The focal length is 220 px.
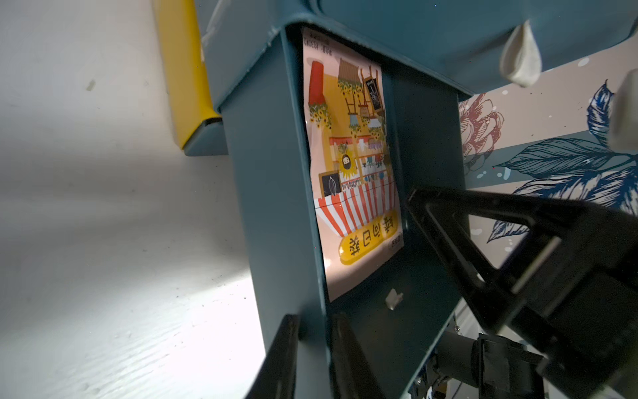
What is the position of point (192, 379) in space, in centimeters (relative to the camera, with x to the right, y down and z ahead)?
(-9.1, 12.7, 16.4)

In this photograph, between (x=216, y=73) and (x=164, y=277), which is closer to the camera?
(x=216, y=73)

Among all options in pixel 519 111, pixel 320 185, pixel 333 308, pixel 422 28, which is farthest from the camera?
pixel 519 111

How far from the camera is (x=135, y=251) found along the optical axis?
15.1 centimetres

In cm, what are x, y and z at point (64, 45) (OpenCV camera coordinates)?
(-15.4, -8.6, 13.7)

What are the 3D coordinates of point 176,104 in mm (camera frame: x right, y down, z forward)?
(-97, -59, 156)

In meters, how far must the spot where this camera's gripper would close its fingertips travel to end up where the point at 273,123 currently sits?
0.08

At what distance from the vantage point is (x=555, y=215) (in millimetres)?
98

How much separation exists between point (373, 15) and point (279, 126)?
43 millimetres

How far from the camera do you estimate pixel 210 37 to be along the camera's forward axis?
0.09m

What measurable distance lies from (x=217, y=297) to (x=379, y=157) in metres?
0.17

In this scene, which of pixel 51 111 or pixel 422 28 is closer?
pixel 422 28

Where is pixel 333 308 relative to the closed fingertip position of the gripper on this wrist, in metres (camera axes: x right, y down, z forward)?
(0.012, 0.021, 0.055)

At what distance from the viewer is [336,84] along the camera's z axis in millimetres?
130

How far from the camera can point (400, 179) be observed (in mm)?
215

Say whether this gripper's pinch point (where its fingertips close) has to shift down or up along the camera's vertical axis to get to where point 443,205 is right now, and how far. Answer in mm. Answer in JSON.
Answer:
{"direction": "up", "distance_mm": 45}

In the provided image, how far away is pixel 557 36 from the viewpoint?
10.1 cm

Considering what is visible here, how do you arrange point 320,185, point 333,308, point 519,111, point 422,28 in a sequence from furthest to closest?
1. point 519,111
2. point 333,308
3. point 320,185
4. point 422,28

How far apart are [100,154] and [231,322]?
14.8 centimetres

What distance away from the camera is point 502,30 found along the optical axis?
3.46 inches

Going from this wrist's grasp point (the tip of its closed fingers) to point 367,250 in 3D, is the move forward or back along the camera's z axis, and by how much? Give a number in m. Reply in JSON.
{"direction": "forward", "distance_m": 0.063}

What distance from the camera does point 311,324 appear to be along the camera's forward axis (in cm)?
8.3

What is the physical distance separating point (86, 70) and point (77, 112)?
0.087 feet

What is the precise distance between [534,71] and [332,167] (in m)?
0.10

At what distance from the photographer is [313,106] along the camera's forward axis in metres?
0.11

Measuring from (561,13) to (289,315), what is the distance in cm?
15.2

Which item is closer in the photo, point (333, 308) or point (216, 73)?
point (216, 73)
